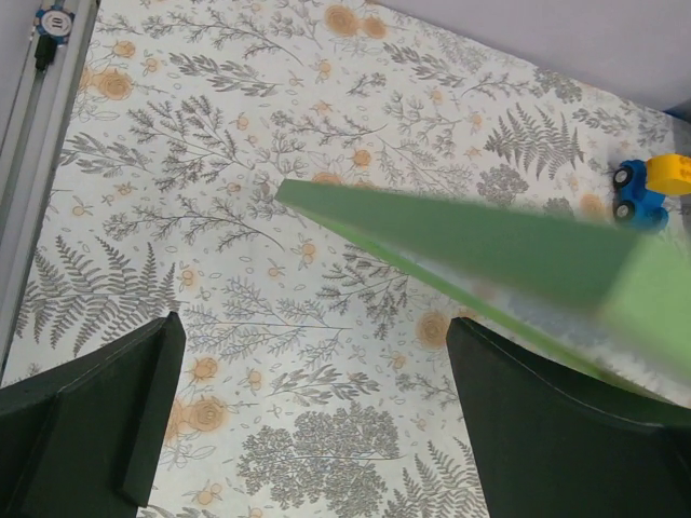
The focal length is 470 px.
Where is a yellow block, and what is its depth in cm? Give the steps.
Position in the image: (674, 169)
Edge pixels: (673, 153), (673, 195)
Size in the image = 195 - 153 = 42 px
True size ≈ 5.2 cm
Distance from the camera = focal length * true size / size in the image = 470 * 5.2 / 42 = 58.2 cm
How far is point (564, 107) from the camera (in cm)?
60.7
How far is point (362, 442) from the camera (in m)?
0.439
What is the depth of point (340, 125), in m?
0.493
